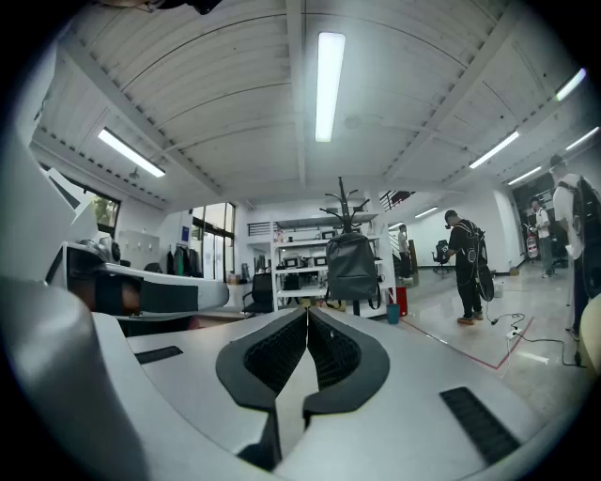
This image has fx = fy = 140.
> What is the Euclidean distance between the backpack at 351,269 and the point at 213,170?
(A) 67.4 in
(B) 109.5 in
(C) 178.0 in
B
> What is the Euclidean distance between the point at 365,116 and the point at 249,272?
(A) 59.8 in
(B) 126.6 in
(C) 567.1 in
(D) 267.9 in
D
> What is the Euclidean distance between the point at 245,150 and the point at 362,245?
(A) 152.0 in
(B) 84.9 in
B
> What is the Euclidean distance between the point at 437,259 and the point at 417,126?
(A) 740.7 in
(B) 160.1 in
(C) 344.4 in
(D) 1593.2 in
B
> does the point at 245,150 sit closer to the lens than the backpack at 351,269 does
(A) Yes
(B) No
B
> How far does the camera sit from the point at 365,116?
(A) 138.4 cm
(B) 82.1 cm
A
